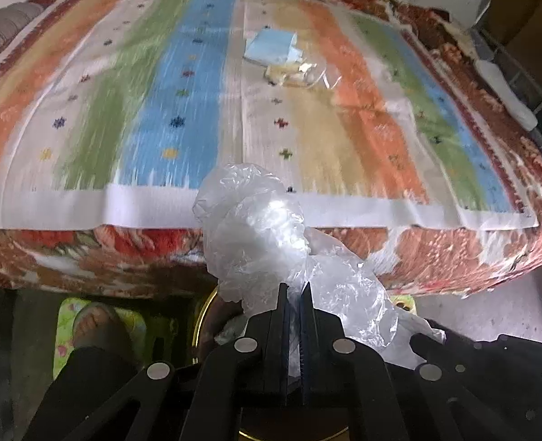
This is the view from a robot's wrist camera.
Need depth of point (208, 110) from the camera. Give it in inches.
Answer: Roughly 14.4 inches.
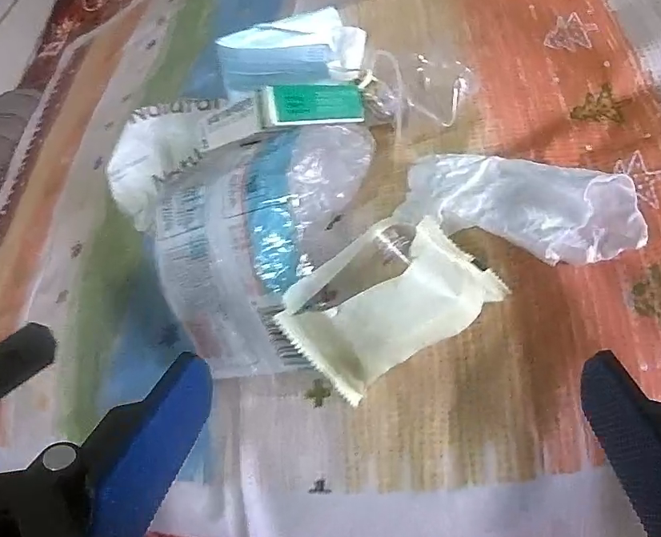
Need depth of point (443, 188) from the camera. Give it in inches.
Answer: Roughly 10.7 inches.
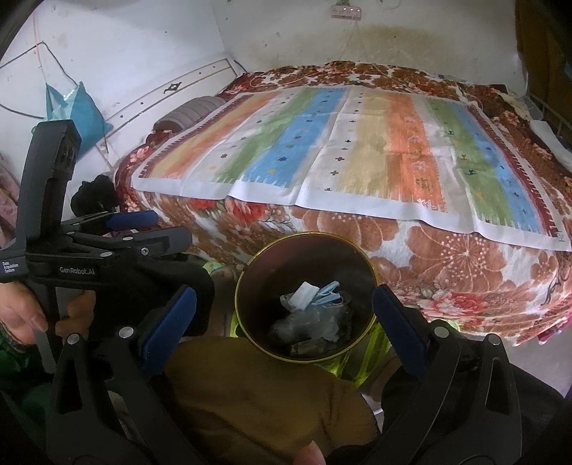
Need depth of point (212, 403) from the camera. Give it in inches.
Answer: Roughly 10.3 inches.
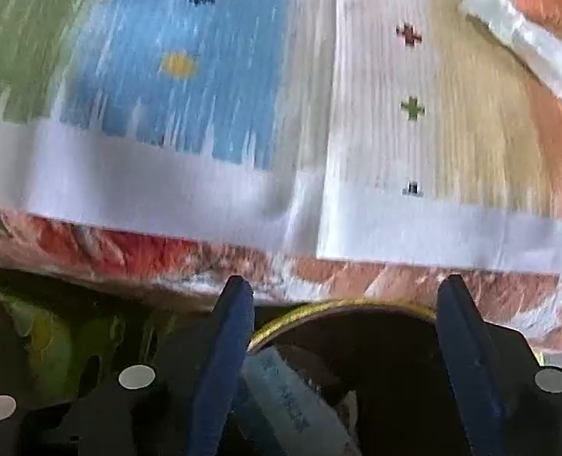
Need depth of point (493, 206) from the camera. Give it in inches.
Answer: Roughly 11.4 inches.
